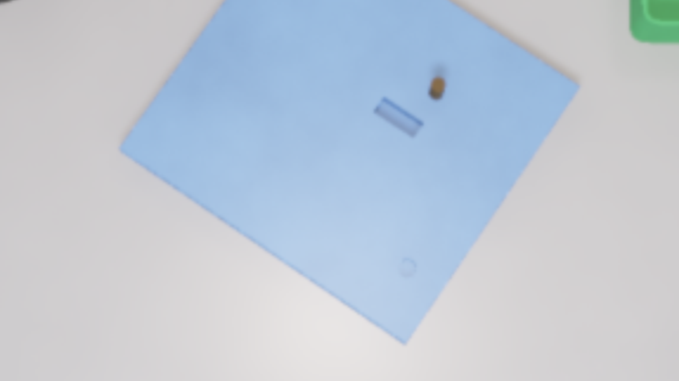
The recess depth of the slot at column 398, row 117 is 0.8 centimeters.
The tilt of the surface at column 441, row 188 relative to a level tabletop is 0 degrees.
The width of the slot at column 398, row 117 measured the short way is 0.8 centimeters.
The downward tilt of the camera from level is 80 degrees.
